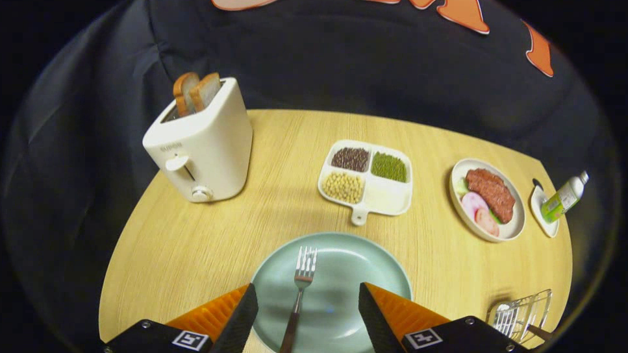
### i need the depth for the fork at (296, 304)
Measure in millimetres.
It's about 216 millimetres away.

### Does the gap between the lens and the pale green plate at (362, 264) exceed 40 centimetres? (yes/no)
no

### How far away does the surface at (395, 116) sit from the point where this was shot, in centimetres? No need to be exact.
Looks like 58 centimetres.

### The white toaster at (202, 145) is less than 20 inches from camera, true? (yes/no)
yes

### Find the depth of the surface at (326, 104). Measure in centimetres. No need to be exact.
Estimated at 62 centimetres.

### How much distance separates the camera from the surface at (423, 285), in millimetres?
The depth is 239 millimetres.

